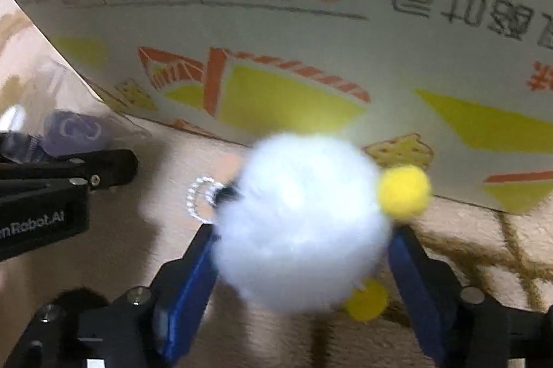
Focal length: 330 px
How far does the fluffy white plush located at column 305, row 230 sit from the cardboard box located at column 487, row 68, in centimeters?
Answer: 5.9 centimetres
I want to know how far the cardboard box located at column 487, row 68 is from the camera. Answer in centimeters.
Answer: 5.7 centimetres
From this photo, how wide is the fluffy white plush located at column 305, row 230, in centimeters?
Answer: 4.7 centimetres
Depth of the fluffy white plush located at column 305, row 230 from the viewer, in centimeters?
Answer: 8.6 centimetres
